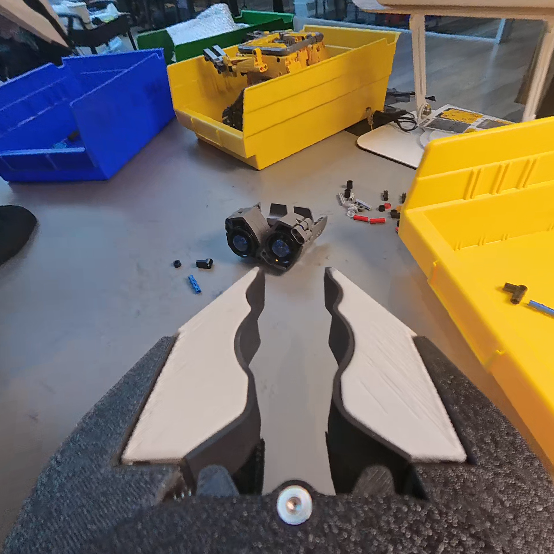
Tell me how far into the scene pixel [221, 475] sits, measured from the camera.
2.2 inches

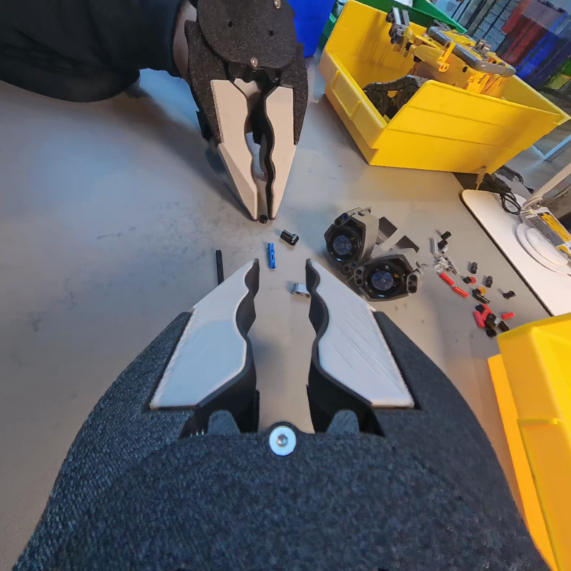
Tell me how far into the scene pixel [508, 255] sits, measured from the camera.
11.9 inches

